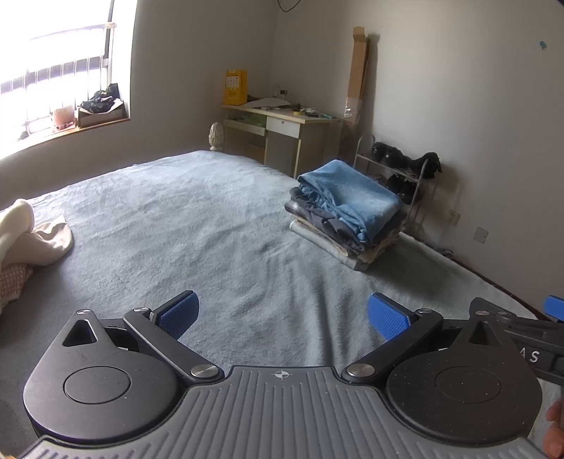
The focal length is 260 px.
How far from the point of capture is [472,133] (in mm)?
1156

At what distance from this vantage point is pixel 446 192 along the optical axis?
4.553ft

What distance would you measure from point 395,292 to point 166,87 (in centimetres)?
177.8

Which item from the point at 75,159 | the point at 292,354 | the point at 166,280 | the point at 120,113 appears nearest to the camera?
the point at 292,354

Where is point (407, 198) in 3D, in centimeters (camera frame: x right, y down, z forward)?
(70.2, -19.7, 137.2)

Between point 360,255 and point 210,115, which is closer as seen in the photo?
point 360,255

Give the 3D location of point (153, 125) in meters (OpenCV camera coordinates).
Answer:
(-0.877, -0.726, 1.542)

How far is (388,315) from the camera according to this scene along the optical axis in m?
0.116

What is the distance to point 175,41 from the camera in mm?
1324

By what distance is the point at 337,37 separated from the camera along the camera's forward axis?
1467 millimetres

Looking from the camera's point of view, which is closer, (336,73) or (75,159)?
(75,159)

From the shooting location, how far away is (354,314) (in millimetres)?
482

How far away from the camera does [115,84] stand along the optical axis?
1520 mm

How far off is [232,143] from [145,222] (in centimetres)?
141.5

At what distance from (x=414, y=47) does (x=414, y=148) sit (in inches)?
26.13

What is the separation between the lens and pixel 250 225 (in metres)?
0.708

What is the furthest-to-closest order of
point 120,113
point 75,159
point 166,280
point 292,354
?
point 120,113
point 75,159
point 166,280
point 292,354

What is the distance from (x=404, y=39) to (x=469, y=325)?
179.1 centimetres

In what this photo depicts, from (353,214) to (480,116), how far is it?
1267mm

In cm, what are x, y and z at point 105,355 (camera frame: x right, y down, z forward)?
(-5.3, 3.7, 6.0)

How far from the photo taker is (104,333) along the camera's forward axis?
0.236ft

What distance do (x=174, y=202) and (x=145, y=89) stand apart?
3.858 ft

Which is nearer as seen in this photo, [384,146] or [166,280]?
[166,280]
